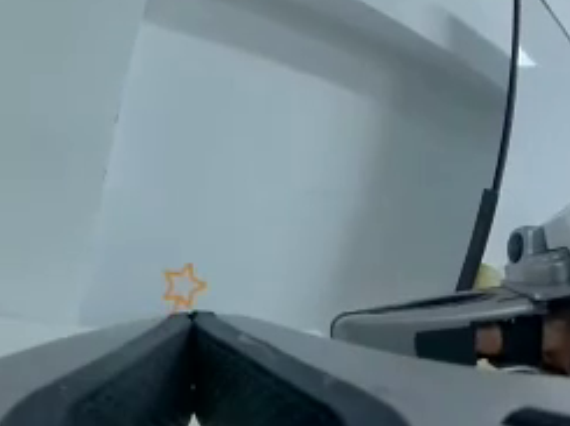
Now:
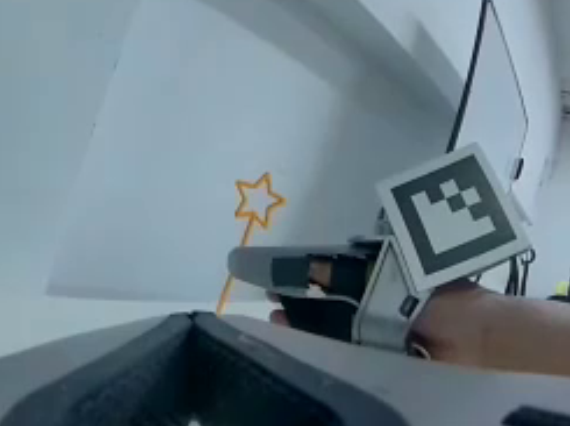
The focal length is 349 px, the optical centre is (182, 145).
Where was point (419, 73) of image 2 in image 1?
[463, 68]
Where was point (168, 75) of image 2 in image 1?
[188, 113]
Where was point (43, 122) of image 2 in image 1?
[59, 171]
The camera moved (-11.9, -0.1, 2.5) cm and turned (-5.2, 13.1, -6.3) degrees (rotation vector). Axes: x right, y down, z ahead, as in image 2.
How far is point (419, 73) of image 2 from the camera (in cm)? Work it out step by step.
Same point in image 1: (463, 68)
Lens distortion: too large to triangulate
Depth by eye: about 96.2 cm
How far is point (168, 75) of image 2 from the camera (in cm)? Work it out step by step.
Same point in image 1: (188, 113)
Lens distortion: small
With the camera's turn undone = (188, 113) rotated by (5.2, -13.1, 6.3) degrees = (112, 76)
Parallax in x = 112 - 168 = -56 px
Pixels from centre = 112 - 182 = -70 px
Depth = (focal length * move right - pixels from centre * move ahead) / parallax = (349 * (-11.9) - (-70) * 2.5) / (-56) = (-4153.1 - (-175)) / (-56) = -3978.1 / (-56) = 71.0 cm
